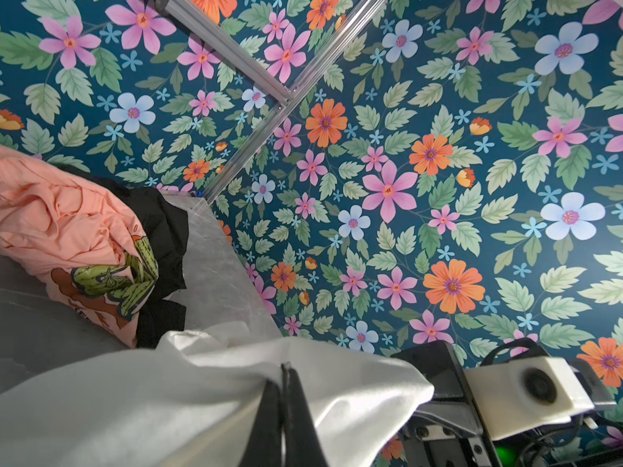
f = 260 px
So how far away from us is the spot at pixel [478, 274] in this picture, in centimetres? 61.7 centimetres
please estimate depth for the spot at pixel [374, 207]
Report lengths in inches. 27.4 inches
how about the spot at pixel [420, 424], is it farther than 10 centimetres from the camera yes
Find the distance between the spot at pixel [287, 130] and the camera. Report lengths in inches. 30.6 inches
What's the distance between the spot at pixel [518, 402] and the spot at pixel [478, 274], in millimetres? 461 millimetres
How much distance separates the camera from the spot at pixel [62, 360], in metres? 0.337 metres
